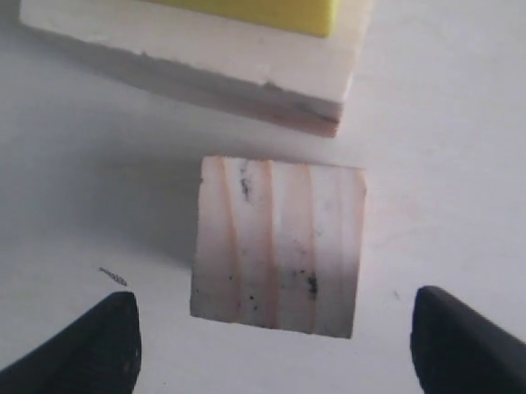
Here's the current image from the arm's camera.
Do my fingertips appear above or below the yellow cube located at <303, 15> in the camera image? below
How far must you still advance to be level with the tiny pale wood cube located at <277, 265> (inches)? 0.6
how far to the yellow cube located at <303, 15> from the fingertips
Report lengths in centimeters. 7.7
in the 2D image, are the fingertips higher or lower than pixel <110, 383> higher
